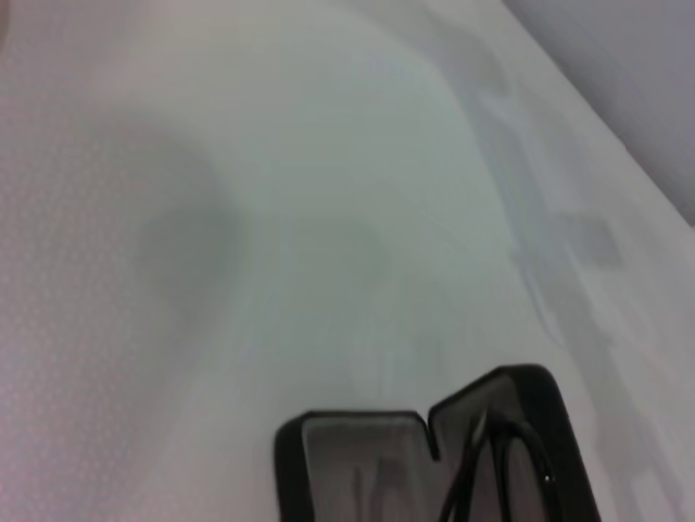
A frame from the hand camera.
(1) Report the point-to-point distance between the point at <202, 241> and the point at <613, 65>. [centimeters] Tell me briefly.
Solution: I'd say 50.2 cm.
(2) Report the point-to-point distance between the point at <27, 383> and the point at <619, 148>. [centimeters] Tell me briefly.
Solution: I'd say 57.9 cm.
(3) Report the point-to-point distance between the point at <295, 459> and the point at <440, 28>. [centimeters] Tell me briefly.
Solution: I'd say 31.3 cm.
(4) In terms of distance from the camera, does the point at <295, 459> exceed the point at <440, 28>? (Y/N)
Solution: N
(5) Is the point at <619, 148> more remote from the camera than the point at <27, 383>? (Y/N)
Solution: Y
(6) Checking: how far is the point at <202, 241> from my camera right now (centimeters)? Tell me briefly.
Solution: Looks like 21.6 cm.
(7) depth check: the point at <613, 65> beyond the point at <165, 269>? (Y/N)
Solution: Y
